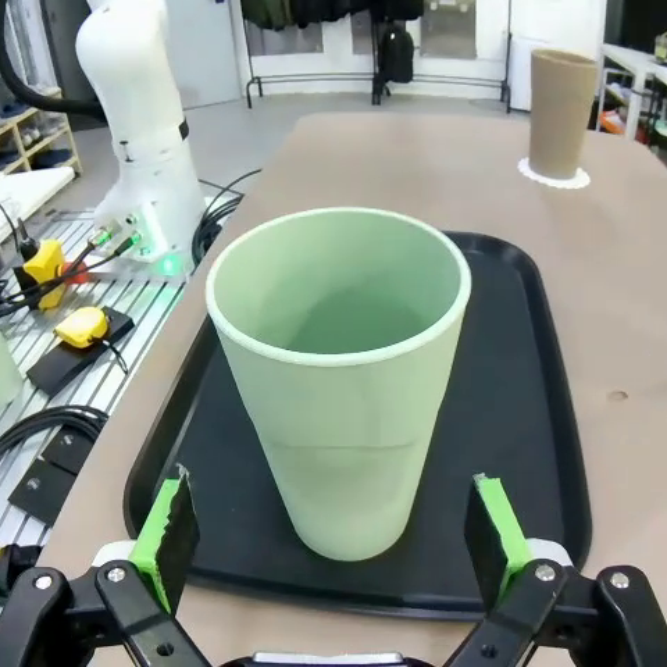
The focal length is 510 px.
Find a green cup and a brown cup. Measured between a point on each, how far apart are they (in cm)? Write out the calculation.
Green cup: pixel (336, 305), depth ≈ 21.5 cm
Brown cup: pixel (562, 77), depth ≈ 46.2 cm
Gap across the image ≈ 38.7 cm
Depth gap = 46.2 - 21.5 = 24.7 cm
Total distance = √(gap across the image² + depth gap²) = √(38.7² + 24.7²) = 45.9 cm
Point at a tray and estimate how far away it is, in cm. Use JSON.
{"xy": [506, 423], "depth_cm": 30.4}
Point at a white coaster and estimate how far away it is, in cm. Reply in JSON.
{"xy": [569, 184], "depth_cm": 54.7}
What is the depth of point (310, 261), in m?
0.202
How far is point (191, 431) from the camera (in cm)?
32.0
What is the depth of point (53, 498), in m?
0.437
